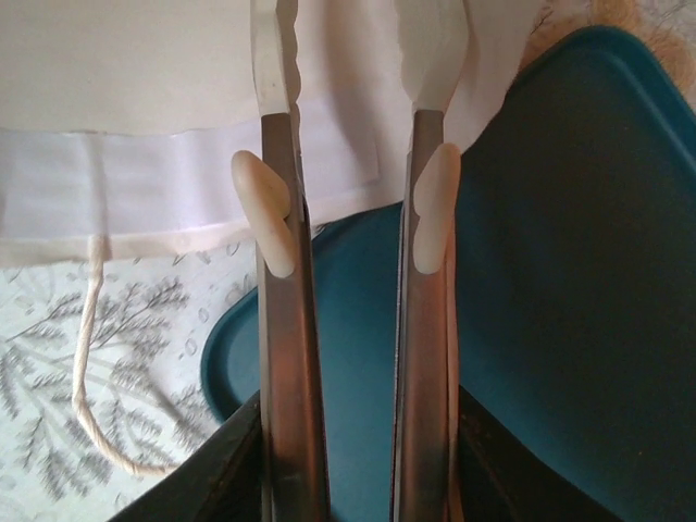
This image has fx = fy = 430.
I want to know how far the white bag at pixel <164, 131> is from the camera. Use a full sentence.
In camera coordinates, the white bag at pixel <164, 131> has a depth of 18.5 centimeters.

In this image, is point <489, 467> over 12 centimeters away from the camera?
no

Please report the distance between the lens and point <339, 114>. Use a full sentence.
Looking through the camera, point <339, 114> is about 19.2 centimeters away.

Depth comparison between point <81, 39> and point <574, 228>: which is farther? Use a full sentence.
Between point <81, 39> and point <574, 228>, the object deeper in the scene is point <574, 228>.

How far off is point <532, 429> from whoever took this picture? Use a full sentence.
The camera's distance to point <532, 429> comes out to 20.8 centimeters.

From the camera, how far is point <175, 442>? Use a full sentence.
Point <175, 442> is at a depth of 18.8 centimeters.

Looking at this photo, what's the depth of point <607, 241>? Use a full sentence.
Looking through the camera, point <607, 241> is about 21.4 centimeters away.

